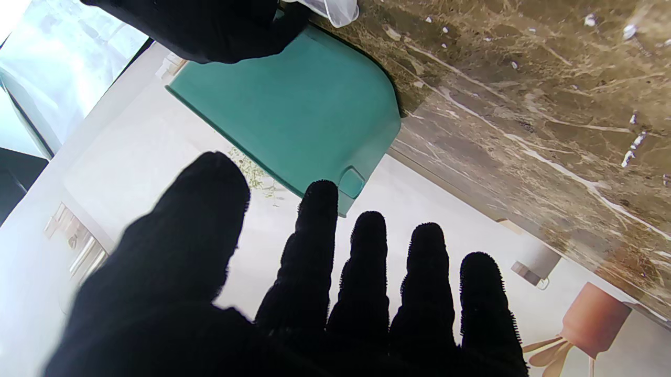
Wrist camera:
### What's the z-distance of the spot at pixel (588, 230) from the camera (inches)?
11.8 inches

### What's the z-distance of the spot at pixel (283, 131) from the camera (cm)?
26.5 centimeters

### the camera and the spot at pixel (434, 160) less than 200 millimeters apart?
no

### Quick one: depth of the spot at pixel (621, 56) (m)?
0.124 meters

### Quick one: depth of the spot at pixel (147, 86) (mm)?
893 millimeters

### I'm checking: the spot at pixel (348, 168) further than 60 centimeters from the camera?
no

